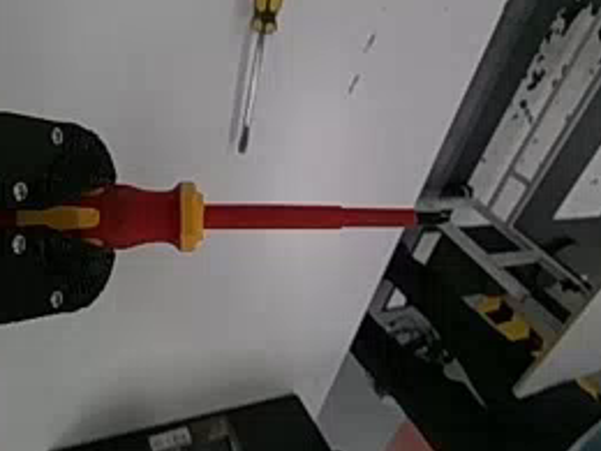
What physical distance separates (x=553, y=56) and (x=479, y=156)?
0.397 metres

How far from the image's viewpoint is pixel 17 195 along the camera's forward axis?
143mm

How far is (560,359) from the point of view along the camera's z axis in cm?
123.2

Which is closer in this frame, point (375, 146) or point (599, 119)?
point (375, 146)

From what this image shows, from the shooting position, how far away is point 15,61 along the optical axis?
0.996 ft

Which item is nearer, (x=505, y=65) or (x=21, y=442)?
(x=21, y=442)

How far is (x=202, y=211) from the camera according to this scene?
17.7 centimetres

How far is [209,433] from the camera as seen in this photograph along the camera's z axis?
0.618 m

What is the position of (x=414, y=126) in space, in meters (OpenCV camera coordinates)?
(0.113, -0.099, 0.504)

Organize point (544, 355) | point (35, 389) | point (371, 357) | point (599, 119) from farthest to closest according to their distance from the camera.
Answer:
point (599, 119) > point (371, 357) > point (544, 355) > point (35, 389)

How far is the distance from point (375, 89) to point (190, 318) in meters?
0.295

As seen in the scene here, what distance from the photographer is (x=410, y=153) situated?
0.526 meters

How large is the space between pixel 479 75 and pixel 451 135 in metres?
0.212

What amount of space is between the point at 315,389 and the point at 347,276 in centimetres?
22.7

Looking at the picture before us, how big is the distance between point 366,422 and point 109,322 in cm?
275.0

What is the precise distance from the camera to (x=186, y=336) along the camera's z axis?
538mm

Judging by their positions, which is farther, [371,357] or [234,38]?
[371,357]

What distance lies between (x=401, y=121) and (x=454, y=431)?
3.763 ft

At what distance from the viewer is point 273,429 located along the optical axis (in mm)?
650

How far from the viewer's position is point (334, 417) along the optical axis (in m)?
2.732

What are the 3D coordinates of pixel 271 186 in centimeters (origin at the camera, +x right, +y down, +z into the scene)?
(-2.8, -3.7, 46.5)

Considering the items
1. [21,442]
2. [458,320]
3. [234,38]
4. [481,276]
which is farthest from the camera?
[481,276]

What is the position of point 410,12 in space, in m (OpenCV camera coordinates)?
(0.091, -0.179, 0.421)
